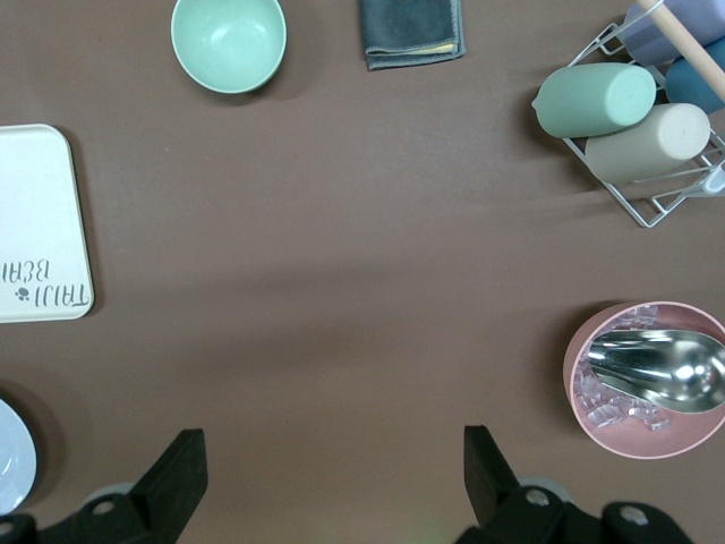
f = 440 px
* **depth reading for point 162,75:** 0.567m
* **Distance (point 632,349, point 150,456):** 0.692m
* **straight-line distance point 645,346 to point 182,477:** 0.572m
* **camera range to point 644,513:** 0.094m
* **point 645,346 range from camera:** 0.537m
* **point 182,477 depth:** 0.129m
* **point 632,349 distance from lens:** 0.542m
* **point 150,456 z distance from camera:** 0.657m
